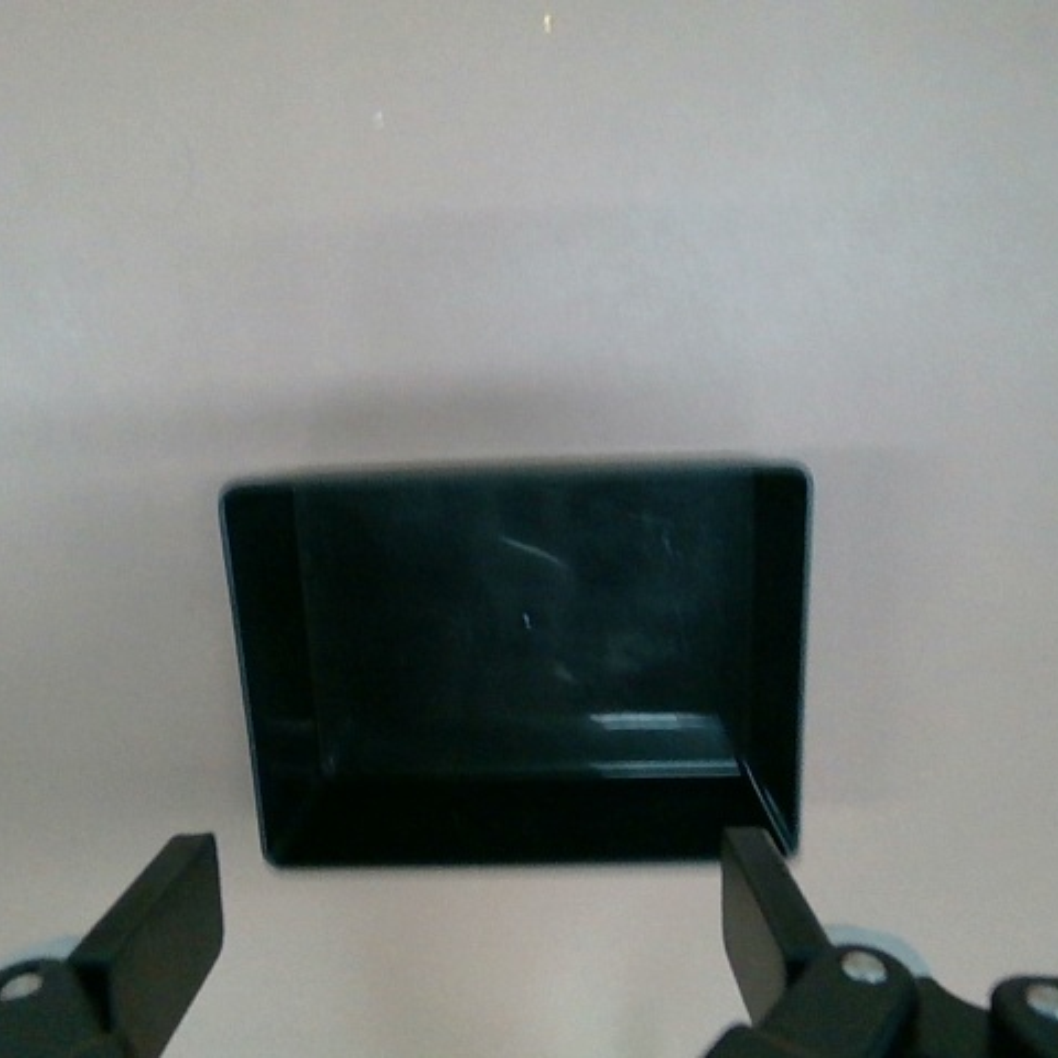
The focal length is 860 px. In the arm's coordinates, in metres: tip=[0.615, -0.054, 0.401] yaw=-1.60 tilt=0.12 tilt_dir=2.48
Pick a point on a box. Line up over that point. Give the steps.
Box: at (519, 640)
Spot straight below the gripper: (547, 494)
Gap right in the picture: about -0.021 m
Gap up in the picture: about -0.100 m
Picture right, in the arm's axes = (cos(yaw), sin(yaw)) = (cos(-1.60), sin(-1.60)) = (-0.029, -1.000)
Picture up, in the arm's axes = (-sin(yaw), cos(yaw)) = (1.000, -0.029)
Move = gap right * picture right + gap up * picture up = -0.021 * (-0.029, -1.000) + (-0.100) * (1.000, -0.029) = (-0.099, 0.024) m
New position = tip + move = (0.615, -0.054) + (-0.099, 0.024) = (0.516, -0.030) m
Length of the move = sqrt((-0.099)^2 + 0.024^2) = 0.102 m
Lined up before the move (within 0.02 m)? 0.102 >= 0.02, so no
